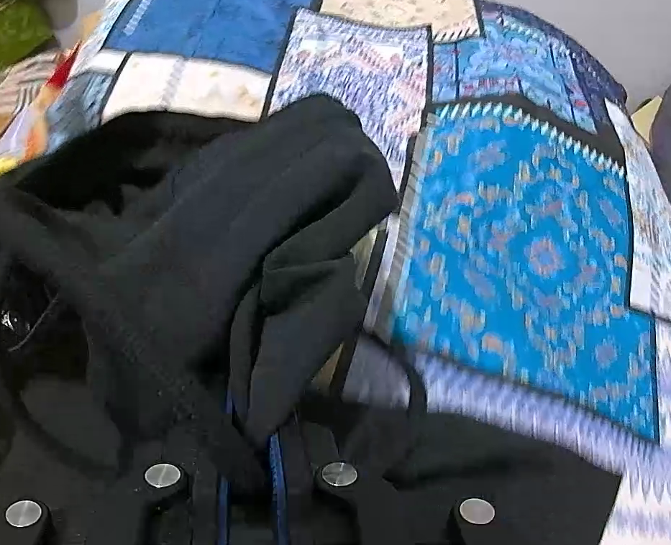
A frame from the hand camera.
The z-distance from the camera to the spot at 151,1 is 17.2 inches.
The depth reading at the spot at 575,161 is 13.9 inches.
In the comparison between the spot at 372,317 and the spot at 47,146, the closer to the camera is the spot at 372,317.
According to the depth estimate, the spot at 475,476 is 7.1 inches from the camera.
